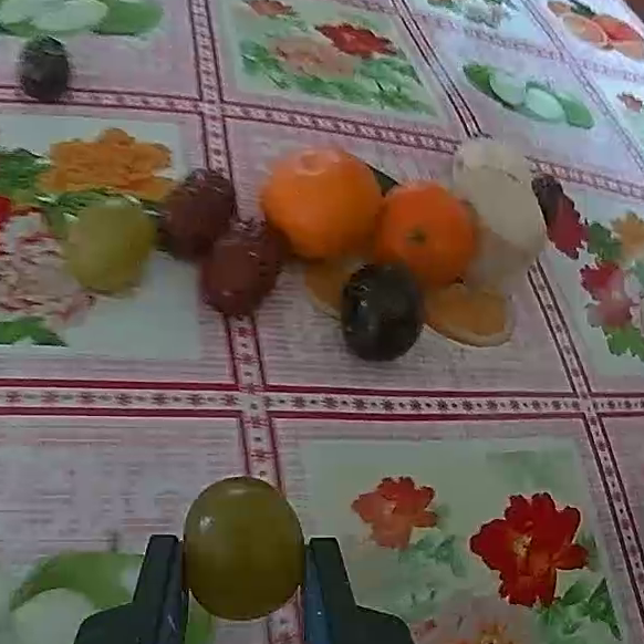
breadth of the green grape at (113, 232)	23 millimetres
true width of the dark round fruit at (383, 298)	24 millimetres
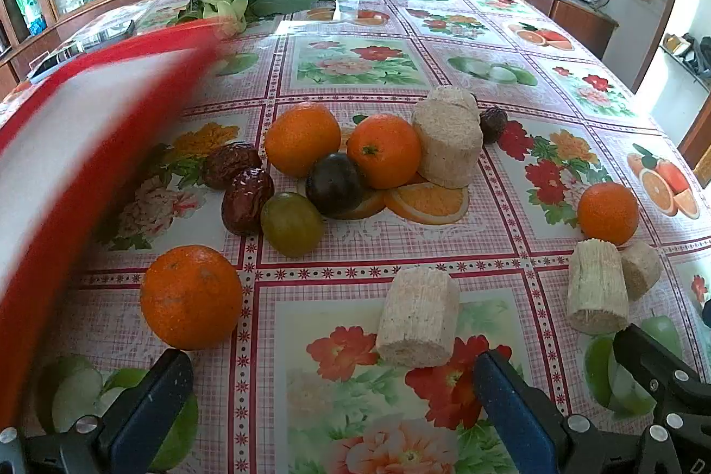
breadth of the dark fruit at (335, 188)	24 millimetres
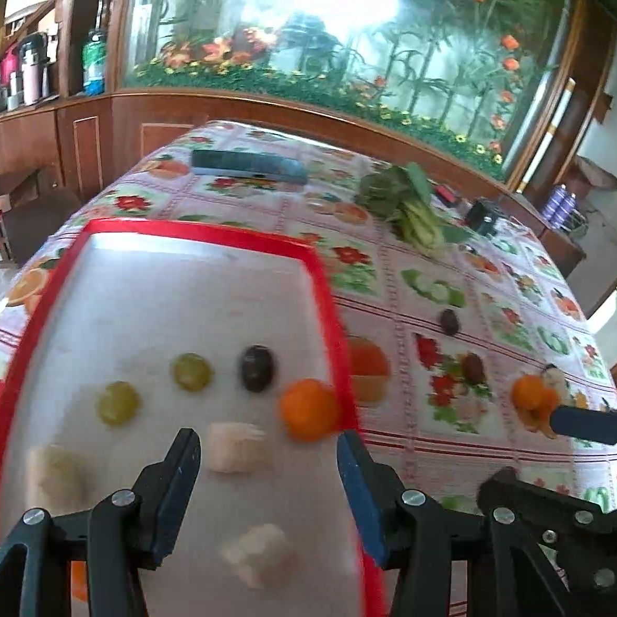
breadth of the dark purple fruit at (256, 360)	21 millimetres
